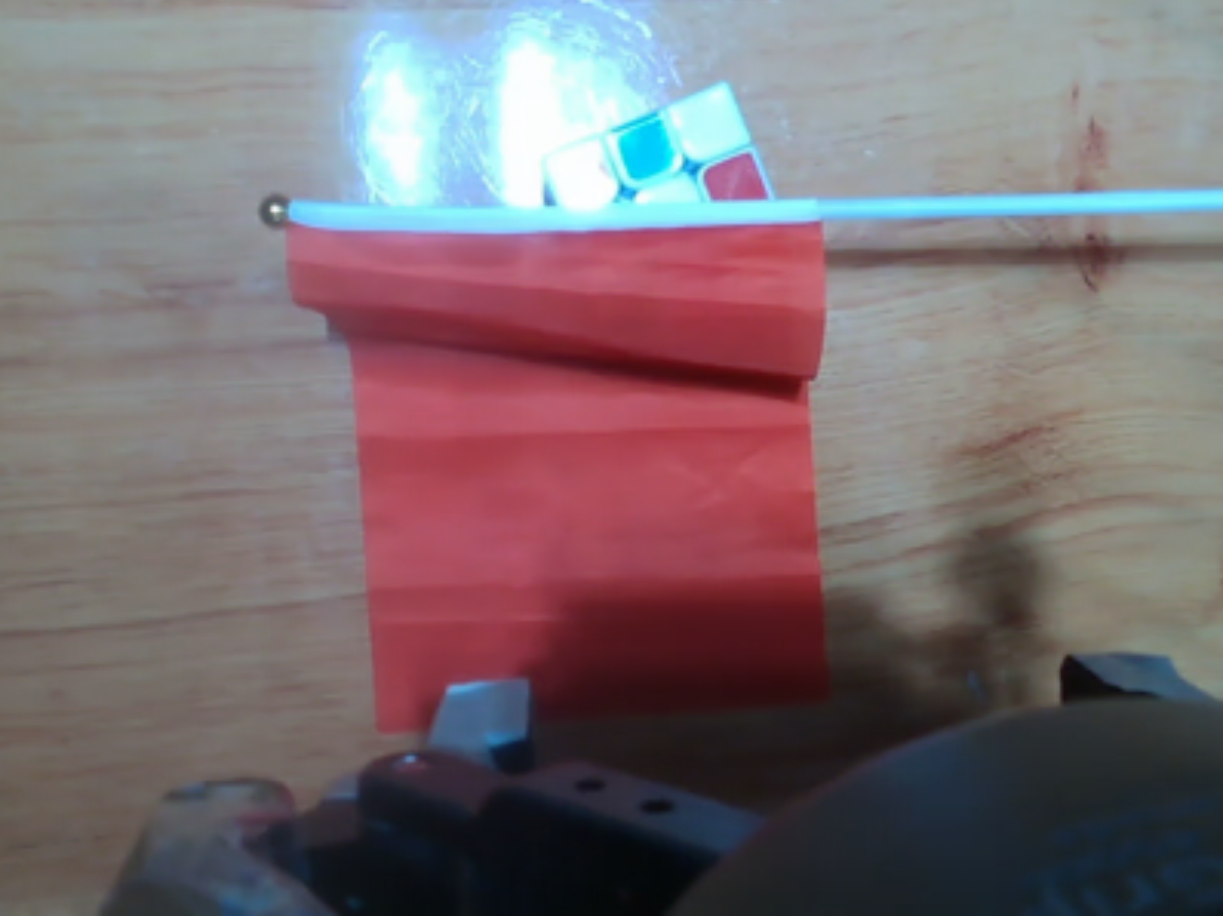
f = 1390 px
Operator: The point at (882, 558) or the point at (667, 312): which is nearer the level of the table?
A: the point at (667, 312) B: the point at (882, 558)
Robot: B
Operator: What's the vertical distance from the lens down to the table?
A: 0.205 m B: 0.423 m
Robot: B
